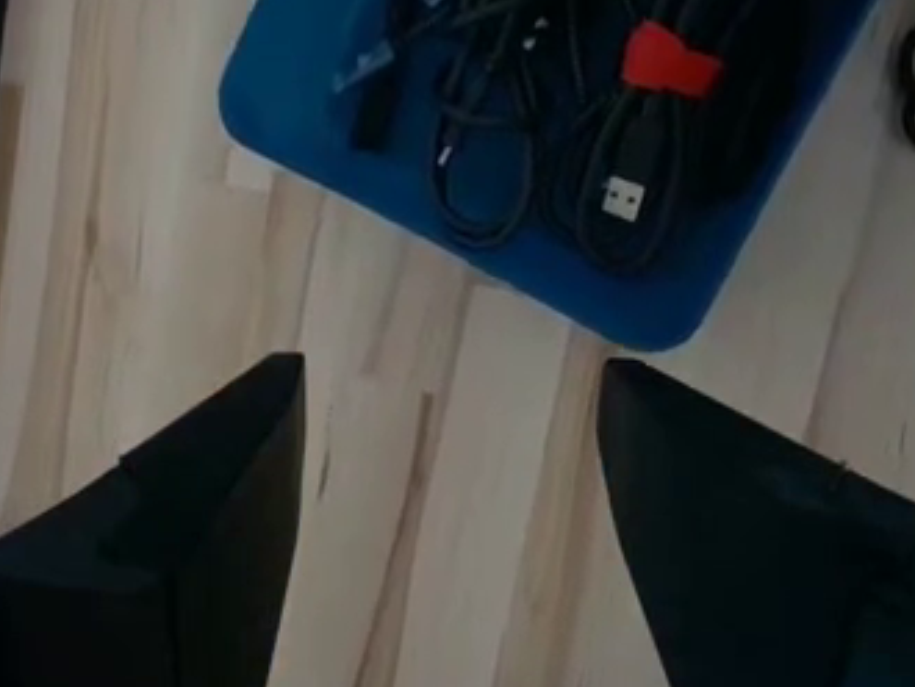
**aim check on the blue bin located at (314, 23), tolerance 3 cm
True or false?**
False

**After going 20 cm forward, am I still short of the blue bin? True or false?**
True

